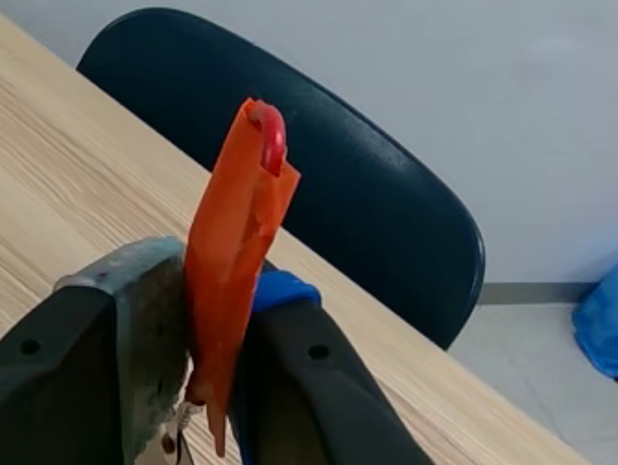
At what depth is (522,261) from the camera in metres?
1.817

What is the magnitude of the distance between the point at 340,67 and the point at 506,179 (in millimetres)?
546

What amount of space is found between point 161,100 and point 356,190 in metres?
0.205

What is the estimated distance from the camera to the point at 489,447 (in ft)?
1.779

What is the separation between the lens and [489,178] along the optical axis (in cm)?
153.1

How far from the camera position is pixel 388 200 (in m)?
0.645

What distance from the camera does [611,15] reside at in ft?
4.274

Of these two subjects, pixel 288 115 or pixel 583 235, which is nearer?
pixel 288 115

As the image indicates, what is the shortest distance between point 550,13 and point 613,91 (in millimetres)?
295

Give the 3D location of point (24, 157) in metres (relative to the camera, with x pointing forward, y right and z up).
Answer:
(0.568, -0.228, 0.060)

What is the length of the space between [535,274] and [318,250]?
4.431 feet

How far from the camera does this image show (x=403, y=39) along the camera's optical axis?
3.883 feet

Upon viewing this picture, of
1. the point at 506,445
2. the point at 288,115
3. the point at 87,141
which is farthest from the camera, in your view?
the point at 288,115

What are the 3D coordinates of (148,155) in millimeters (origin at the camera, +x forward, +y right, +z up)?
(632, -142, 67)

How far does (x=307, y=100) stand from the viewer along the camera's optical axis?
0.673 meters

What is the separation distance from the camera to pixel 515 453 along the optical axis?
1.799 feet

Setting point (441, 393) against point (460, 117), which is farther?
point (460, 117)
